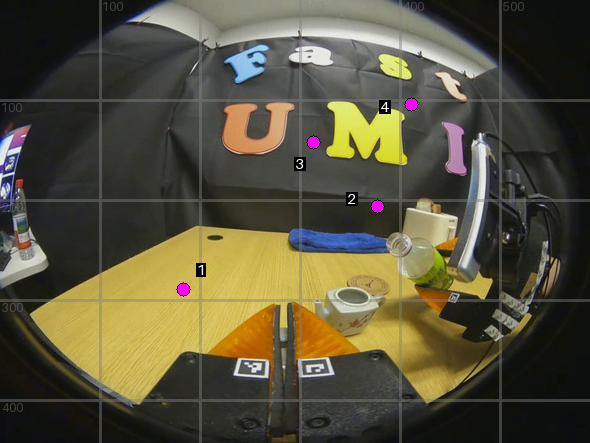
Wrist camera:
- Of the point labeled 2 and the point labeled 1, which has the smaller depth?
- the point labeled 1
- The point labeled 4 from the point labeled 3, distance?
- about 528 mm
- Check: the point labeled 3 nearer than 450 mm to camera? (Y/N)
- N
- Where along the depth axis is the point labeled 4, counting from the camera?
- about 610 mm
